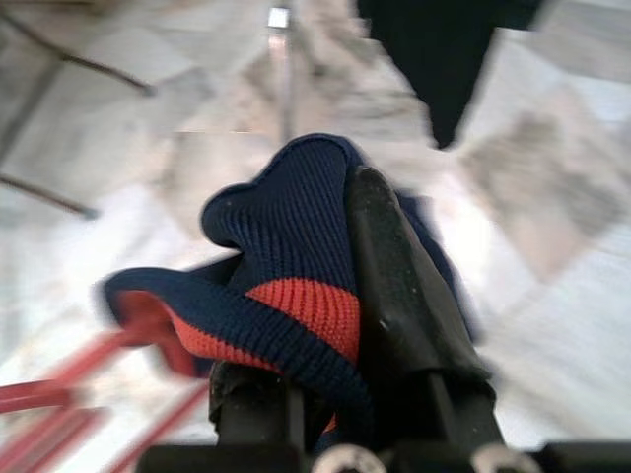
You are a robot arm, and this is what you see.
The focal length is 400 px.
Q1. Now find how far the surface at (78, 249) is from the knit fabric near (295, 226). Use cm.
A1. 105.8 cm

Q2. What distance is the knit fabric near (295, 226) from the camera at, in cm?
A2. 6.5 cm

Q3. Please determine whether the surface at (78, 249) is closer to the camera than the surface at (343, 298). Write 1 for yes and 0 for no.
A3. 0

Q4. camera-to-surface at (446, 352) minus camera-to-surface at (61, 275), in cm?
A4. -86.1 cm

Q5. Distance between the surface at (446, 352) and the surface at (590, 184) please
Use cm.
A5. 97.5 cm

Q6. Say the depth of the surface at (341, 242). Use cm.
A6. 6.4 cm

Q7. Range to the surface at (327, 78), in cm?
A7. 106.8 cm

